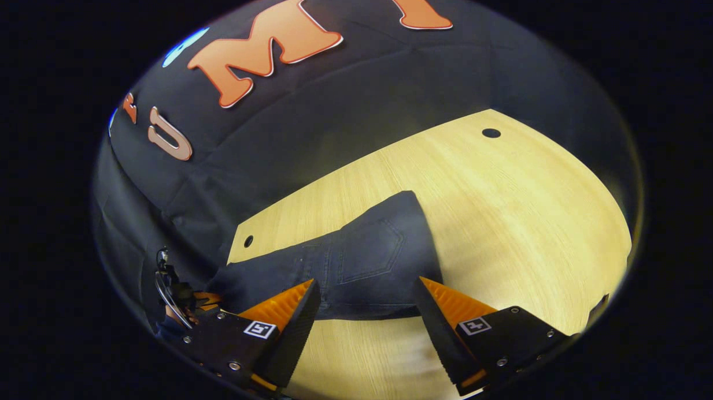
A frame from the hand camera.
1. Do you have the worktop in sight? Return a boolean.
True
